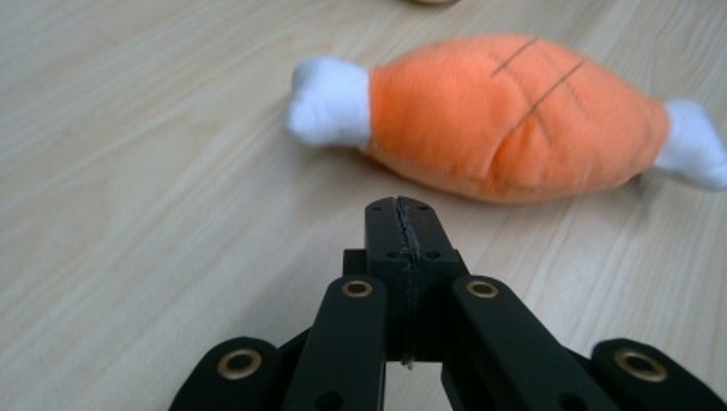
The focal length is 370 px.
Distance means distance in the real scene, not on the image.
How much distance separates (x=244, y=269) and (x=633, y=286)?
16.7cm

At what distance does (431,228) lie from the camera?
0.091m

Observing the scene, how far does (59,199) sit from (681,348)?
264mm

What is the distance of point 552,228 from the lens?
0.561 ft

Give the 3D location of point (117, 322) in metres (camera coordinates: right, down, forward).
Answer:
(-0.090, 0.043, 0.135)

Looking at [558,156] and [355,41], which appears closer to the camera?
[558,156]

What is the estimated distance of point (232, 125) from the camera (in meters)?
0.180

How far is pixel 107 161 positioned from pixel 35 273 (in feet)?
0.172

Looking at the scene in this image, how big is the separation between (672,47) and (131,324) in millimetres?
340

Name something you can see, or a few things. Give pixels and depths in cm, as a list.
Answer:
- plush drumstick (515, 117): 13.6 cm

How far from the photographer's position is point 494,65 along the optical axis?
0.458 feet

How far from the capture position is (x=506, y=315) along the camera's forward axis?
64 mm

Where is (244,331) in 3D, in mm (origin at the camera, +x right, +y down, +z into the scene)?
(-44, 47, 138)

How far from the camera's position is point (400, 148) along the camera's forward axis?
14.8 centimetres

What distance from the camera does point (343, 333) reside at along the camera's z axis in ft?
0.198

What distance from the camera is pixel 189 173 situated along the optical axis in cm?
16.6

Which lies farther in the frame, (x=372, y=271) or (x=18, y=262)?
(x=18, y=262)

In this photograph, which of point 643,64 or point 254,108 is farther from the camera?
point 643,64
